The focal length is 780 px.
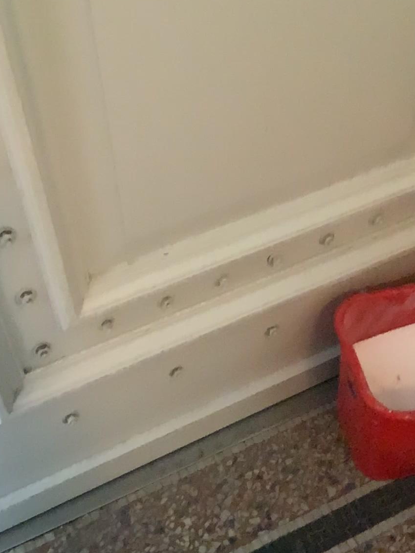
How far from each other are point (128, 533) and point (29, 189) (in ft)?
2.22

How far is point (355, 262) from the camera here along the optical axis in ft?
3.98

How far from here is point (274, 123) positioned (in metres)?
0.96

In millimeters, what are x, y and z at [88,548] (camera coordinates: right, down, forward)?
(-193, 439, 1252)

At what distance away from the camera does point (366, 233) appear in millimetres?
1200

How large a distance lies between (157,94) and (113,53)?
0.08 metres

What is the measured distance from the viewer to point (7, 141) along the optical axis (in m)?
0.78

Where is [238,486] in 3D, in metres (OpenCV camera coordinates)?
(0.05, 0.36, 1.32)

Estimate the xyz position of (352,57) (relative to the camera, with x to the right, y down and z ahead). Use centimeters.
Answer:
(17, -26, 94)

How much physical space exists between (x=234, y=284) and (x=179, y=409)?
27 centimetres

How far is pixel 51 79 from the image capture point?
0.79 m

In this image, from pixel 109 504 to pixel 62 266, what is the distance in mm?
535

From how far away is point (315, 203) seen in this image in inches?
43.1

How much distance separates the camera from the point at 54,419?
1.15 m

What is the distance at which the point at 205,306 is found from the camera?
3.71 feet

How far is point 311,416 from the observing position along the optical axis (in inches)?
54.9
